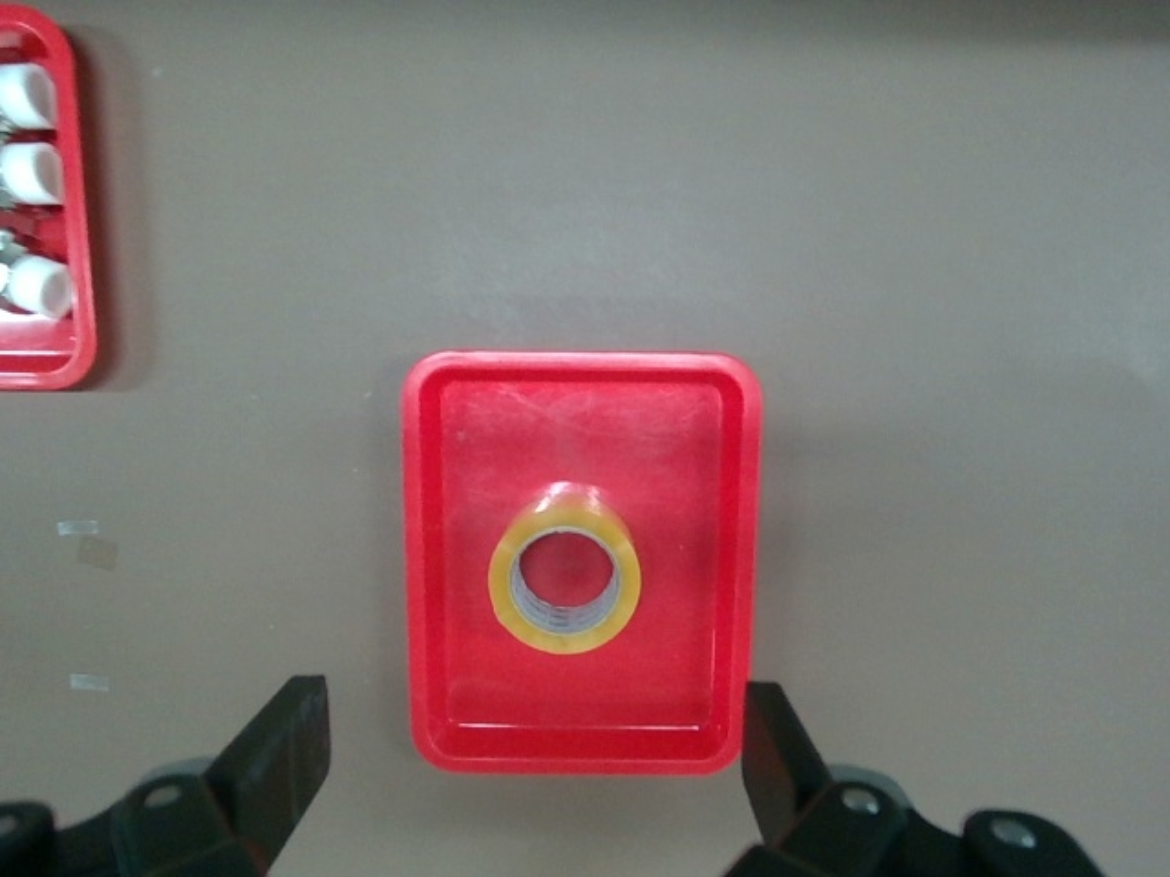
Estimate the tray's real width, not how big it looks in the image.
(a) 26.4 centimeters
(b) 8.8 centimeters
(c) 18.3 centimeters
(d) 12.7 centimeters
(a) 26.4 centimeters

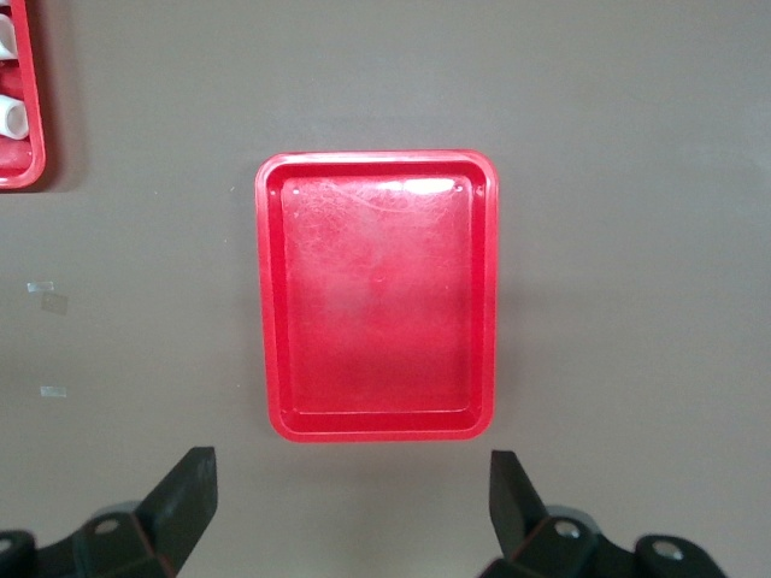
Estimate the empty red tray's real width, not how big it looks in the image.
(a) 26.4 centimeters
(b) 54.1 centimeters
(a) 26.4 centimeters

